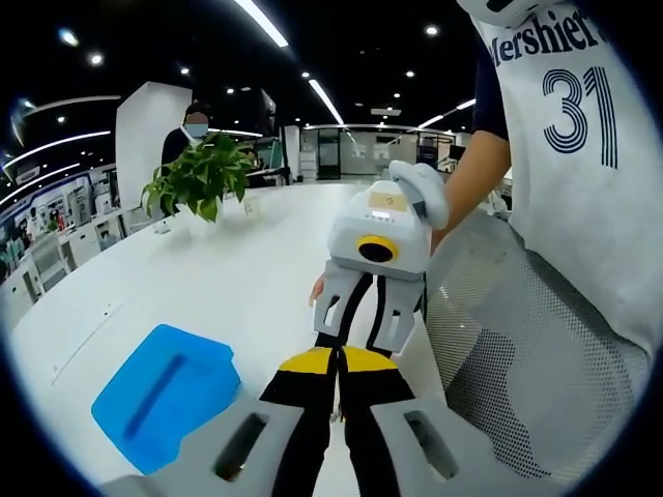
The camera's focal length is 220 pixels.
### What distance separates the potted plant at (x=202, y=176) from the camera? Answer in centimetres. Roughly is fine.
50 cm

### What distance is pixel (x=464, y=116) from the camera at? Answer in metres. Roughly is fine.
4.26 m

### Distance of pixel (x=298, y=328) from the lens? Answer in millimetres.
288 mm

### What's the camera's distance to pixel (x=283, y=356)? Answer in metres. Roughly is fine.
0.24 m

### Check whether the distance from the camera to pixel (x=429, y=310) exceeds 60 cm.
nope

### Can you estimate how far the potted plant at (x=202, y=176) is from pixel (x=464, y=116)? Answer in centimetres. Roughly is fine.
631 cm

